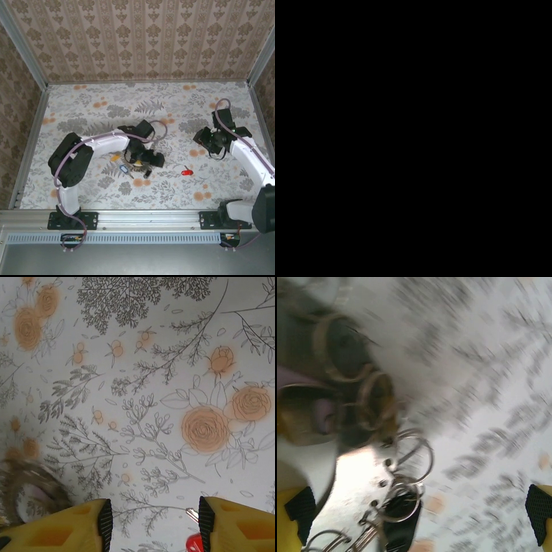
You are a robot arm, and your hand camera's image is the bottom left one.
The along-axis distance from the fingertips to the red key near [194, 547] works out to 7.7 centimetres.
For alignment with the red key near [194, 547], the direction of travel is right.
